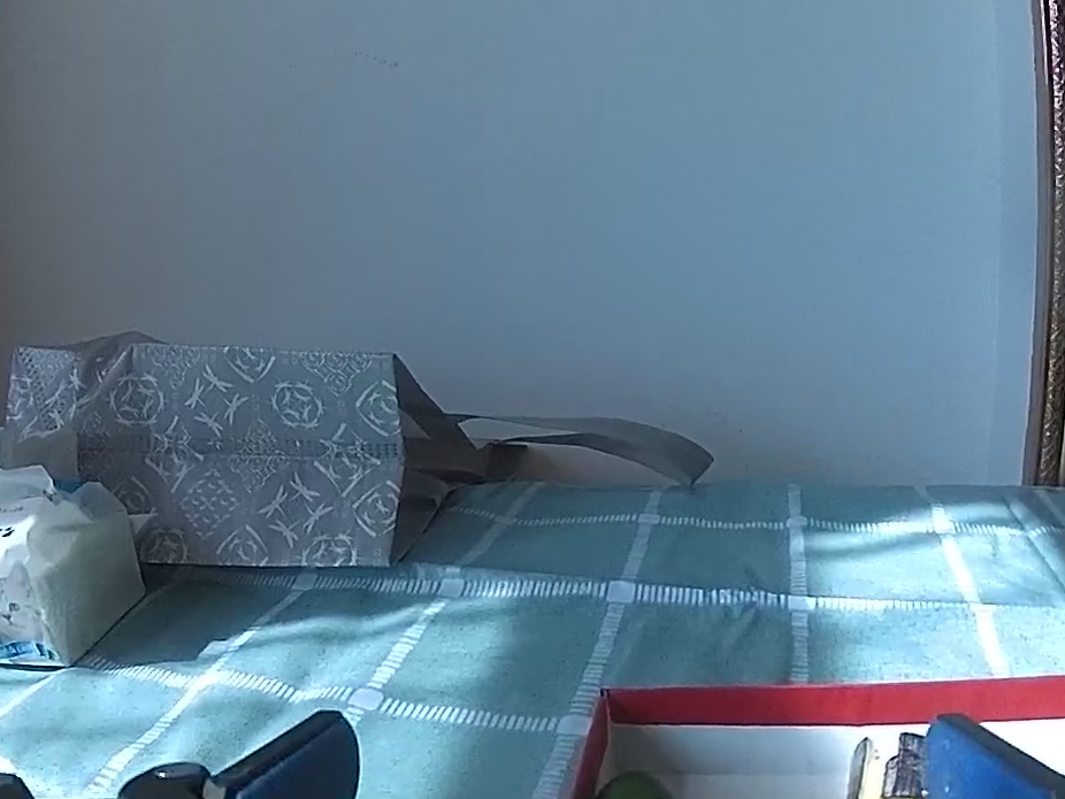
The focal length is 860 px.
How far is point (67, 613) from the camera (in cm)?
36.1
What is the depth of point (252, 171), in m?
0.695
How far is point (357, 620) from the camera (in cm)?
41.4
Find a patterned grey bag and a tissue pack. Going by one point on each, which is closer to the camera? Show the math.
Patterned grey bag: pixel (255, 452), depth ≈ 45.7 cm
Tissue pack: pixel (25, 582), depth ≈ 33.9 cm
Depths: 33.9 < 45.7
Answer: tissue pack
